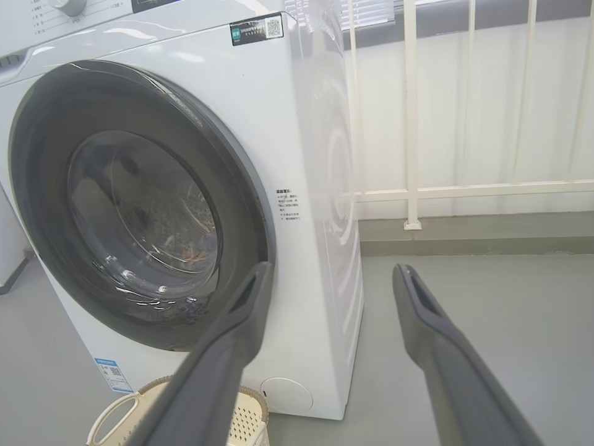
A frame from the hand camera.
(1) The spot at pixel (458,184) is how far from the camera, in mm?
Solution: Close to 1308 mm.
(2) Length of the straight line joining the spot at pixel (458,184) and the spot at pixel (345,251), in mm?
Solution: Around 908 mm, point to point.
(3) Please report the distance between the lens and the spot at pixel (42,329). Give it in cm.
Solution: Approximately 116.5 cm.
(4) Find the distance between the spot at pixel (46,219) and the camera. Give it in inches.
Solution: That's 22.8 in.
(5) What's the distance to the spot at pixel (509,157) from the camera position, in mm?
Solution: Approximately 1216 mm.
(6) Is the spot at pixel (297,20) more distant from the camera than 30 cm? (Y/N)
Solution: Y
